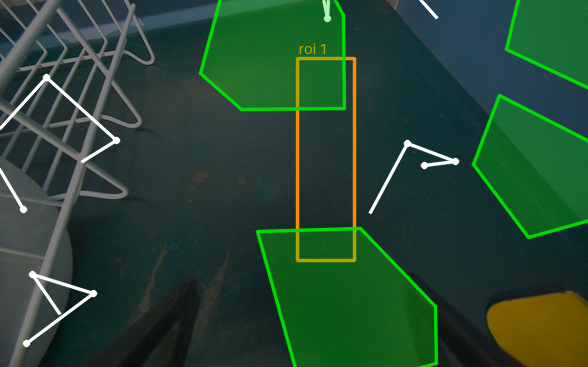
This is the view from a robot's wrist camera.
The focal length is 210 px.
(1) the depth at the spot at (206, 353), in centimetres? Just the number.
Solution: 13
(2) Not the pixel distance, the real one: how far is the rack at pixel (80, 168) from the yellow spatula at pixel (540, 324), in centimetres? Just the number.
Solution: 30
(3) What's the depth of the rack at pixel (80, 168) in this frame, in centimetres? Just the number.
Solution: 13
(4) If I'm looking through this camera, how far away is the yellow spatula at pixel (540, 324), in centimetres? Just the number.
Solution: 13
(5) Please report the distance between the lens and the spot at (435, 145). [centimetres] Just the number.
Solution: 20
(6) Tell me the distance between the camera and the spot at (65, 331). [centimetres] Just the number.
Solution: 14
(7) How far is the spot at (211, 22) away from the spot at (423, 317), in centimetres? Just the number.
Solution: 40
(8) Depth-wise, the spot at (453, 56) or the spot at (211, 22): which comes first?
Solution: spot at (453, 56)
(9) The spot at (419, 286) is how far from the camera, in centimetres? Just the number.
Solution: 8
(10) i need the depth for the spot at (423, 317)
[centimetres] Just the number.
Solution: 8
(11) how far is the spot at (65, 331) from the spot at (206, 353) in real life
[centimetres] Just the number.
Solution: 10
